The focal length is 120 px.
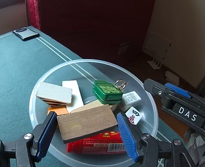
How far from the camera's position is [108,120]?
0.115 meters

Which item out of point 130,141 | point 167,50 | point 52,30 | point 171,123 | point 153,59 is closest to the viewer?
point 130,141

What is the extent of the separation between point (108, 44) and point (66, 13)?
1.715 feet

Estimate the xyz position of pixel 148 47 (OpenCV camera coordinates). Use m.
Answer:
(0.824, -0.617, 1.854)

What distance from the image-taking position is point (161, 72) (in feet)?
5.633

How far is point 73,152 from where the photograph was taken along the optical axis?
13.3cm

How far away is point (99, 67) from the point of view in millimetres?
285

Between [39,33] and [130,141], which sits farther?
[39,33]

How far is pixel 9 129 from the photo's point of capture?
134 millimetres

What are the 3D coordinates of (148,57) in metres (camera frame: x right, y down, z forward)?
(0.840, -0.460, 1.917)

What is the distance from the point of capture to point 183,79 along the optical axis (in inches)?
66.14

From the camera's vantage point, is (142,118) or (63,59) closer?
(142,118)

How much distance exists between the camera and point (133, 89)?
258mm

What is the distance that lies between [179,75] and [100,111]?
2.108m

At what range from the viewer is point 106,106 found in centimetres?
12.6

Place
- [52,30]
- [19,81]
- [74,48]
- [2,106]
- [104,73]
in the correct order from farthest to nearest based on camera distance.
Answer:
[74,48] > [52,30] > [104,73] > [19,81] > [2,106]

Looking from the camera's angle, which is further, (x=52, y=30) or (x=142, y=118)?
(x=52, y=30)

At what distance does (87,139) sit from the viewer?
0.459ft

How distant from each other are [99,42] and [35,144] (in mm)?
859

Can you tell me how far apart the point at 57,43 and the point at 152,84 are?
0.334 meters

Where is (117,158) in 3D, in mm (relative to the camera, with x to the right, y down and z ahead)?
(28, 115, 153)

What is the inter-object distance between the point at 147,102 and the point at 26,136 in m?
0.218

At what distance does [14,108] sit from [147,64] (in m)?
1.897
